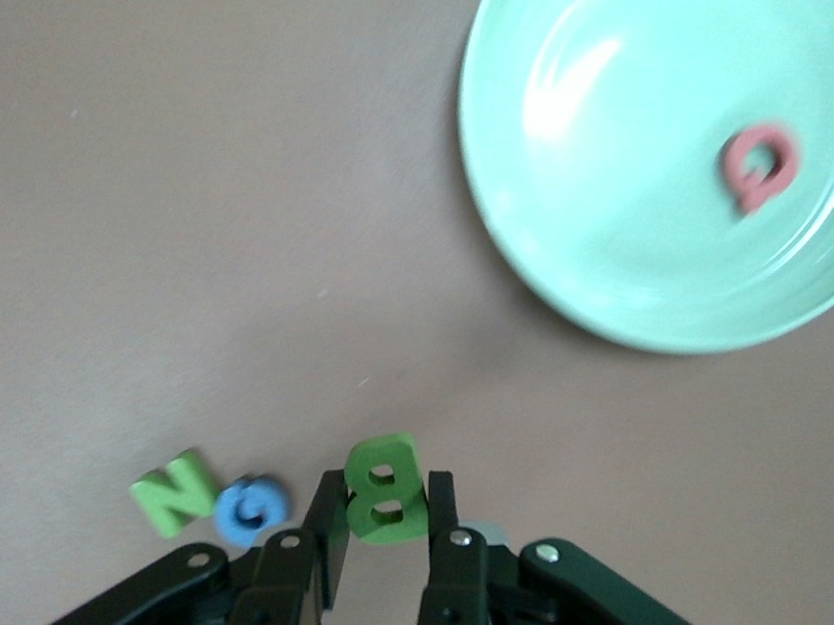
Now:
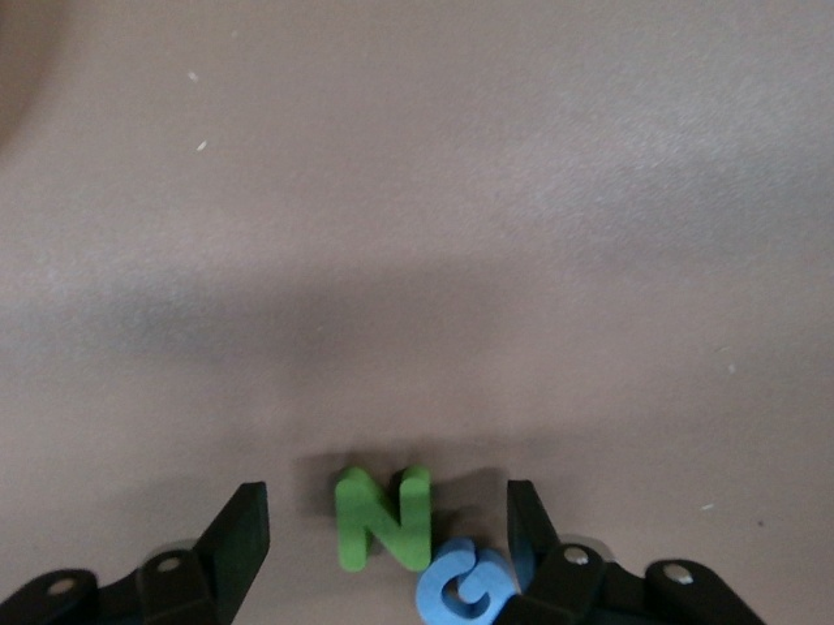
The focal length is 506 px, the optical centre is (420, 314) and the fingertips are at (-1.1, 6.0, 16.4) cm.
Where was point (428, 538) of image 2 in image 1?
[206, 492]
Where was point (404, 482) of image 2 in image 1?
[169, 466]
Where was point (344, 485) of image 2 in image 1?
[136, 485]
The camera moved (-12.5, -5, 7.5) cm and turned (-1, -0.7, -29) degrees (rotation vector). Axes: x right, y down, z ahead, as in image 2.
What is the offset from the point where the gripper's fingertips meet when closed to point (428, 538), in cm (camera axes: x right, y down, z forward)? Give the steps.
Same point in image 1: (206, 492)
Lens distortion: small
Corrected for the turn = (206, 492) rotated by (1, 0.7, 29) degrees = (157, 359)
Disparity in x = 157 − 428 = -271 px
Pixels from centre = 157 − 420 = -263 px
Depth = (focal length × move right − pixels from centre × move ahead) ÷ disparity = (506 × (-12.5) − (-263) × 7.5) ÷ (-271) = (-6325 − (-1972.5)) ÷ (-271) = -4352.5 ÷ (-271) = 16.1 cm
Right of the camera = (x − centre x) × depth ÷ focal length = (428 − 420) × 16.1 ÷ 506 = 0.3 cm
Down from the camera = (y − centre y) × depth ÷ focal length = (538 − 314) × 16.1 ÷ 506 = 7.1 cm
Offset = (right, down, depth) − fingertips = (0.3, 7.1, 16.1) − (-1.1, 6.0, 16.4) = (1.4, 1.1, -0.3) cm
Would the fingertips close on that exact spot? maybe
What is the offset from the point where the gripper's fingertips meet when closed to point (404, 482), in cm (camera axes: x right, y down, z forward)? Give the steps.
Same point in image 1: (169, 466)
Lens distortion: small
Corrected for the turn = (169, 466) rotated by (1, 0.7, 29) degrees = (138, 318)
Disparity in x = 138 − 404 = -266 px
Pixels from centre = 138 − 420 = -282 px
Depth = (focal length × move right − pixels from centre × move ahead) ÷ disparity = (506 × (-12.5) − (-282) × 7.5) ÷ (-266) = (-6325 − (-2115)) ÷ (-266) = -4210 ÷ (-266) = 15.8 cm
Right of the camera = (x − centre x) × depth ÷ focal length = (404 − 420) × 15.8 ÷ 506 = -0.5 cm
Down from the camera = (y − centre y) × depth ÷ focal length = (482 − 314) × 15.8 ÷ 506 = 5.2 cm
Offset = (right, down, depth) − fingertips = (-0.5, 5.2, 15.8) − (-1.1, 6.0, 16.4) = (0.6, -0.8, -0.6) cm
Would the fingertips close on that exact spot? yes
